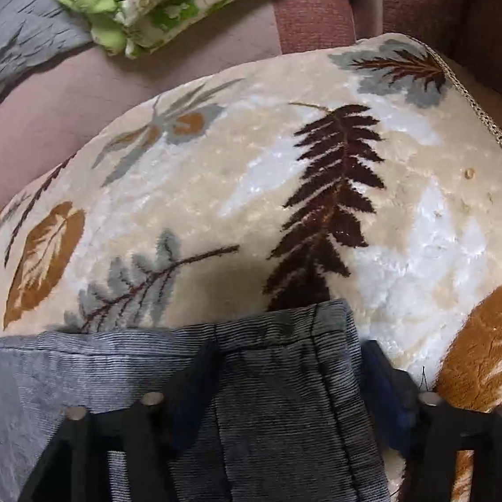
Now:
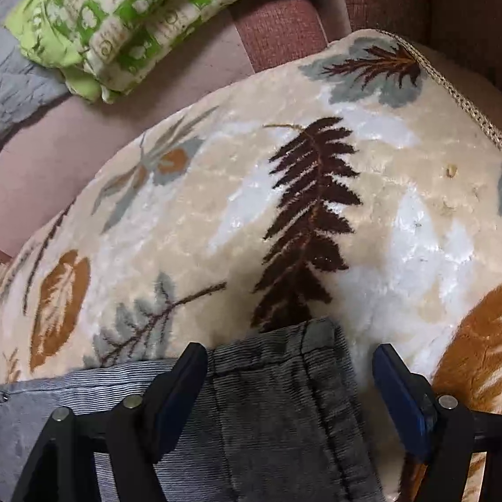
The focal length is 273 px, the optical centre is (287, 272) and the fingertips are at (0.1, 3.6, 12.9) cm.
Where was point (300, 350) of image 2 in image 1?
[310, 332]
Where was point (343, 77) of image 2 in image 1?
[372, 72]
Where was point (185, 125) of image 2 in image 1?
[204, 92]
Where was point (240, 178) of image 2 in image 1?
[261, 147]
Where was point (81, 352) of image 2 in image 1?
[63, 308]
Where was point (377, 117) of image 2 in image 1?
[403, 113]
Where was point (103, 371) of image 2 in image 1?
[86, 338]
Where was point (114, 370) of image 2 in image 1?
[101, 338]
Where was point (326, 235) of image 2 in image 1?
[349, 211]
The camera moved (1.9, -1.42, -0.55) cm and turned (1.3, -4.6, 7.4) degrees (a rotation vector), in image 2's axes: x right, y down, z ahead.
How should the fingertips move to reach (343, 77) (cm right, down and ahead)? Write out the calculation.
In image 1: (372, 72)
Lens distortion: too large to triangulate
Depth by eye ≈ 19.7 cm
Right of the camera ≈ 5.1 cm
Down from the camera ≈ -17.7 cm
Offset = (right, down, depth) - fingertips = (5.1, -17.7, 19.7) - (0.1, 3.6, 12.9) = (5.0, -21.3, 6.8) cm
Would closing now pinch that exact spot? no
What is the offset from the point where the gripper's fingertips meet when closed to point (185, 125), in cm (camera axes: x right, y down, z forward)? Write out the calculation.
In image 1: (204, 92)
Lens distortion: too large to triangulate
Depth by eye ≈ 24.5 cm
Right of the camera ≈ -10.8 cm
Down from the camera ≈ -15.6 cm
Offset = (right, down, depth) - fingertips = (-10.8, -15.6, 24.5) - (0.1, 3.6, 12.9) = (-10.9, -19.2, 11.6) cm
Would closing now pinch that exact spot? no
